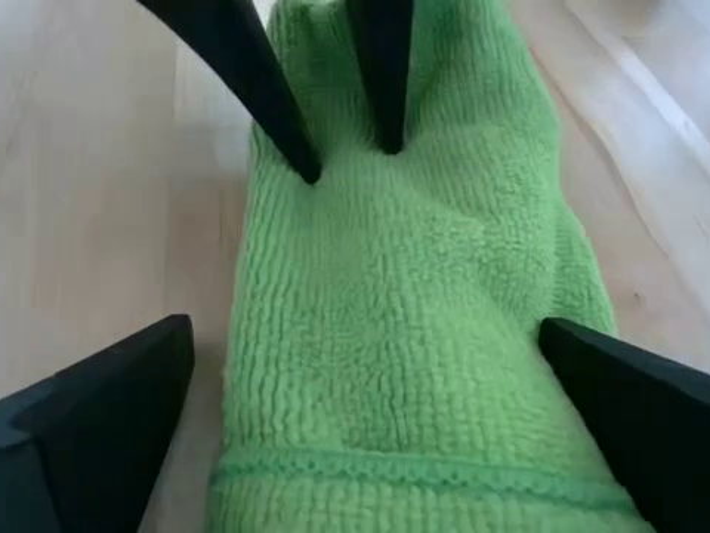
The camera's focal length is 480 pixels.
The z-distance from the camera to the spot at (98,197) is 13.0 cm.
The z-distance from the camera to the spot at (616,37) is 22.0 cm.
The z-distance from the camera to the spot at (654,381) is 7.9 cm.
